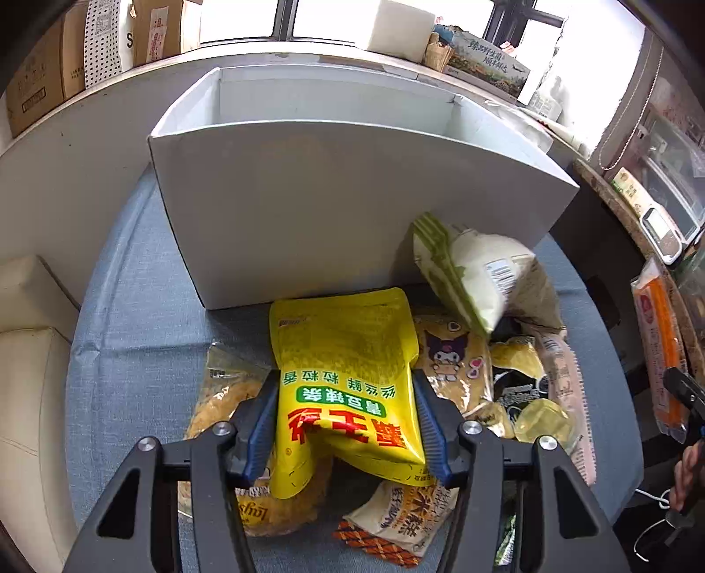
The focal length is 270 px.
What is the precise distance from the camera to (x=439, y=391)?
11.8 cm

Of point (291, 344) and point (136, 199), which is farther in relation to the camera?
point (136, 199)

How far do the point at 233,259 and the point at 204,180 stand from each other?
50 millimetres

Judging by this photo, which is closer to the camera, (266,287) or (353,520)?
(353,520)

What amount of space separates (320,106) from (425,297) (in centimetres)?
22.8

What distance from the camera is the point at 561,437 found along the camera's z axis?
0.363 feet

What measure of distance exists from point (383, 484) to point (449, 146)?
0.167 m

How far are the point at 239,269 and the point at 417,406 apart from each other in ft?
0.370

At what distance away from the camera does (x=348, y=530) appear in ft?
0.327

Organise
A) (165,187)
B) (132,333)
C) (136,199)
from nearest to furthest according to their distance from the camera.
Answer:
(165,187) → (132,333) → (136,199)

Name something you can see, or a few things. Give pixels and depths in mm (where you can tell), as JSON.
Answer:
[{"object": "white open box", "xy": [353, 194], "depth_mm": 117}, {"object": "chips bag", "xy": [229, 406]}, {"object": "green-and-white bag", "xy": [472, 273], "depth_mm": 117}, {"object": "yellow snack pouch", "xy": [348, 379], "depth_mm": 106}, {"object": "cream seat", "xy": [31, 375]}, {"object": "orange-checked pack", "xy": [397, 520], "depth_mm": 101}]

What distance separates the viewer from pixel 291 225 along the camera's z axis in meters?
0.124

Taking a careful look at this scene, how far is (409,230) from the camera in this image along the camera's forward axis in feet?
0.489

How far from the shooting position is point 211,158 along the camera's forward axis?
8.2cm

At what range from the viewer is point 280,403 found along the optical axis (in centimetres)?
9.5

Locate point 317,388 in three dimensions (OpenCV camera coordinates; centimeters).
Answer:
(-1.1, 3.1, 9.9)

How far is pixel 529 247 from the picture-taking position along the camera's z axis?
0.209m

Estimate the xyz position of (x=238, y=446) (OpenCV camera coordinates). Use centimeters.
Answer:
(-3.3, 4.3, 6.9)
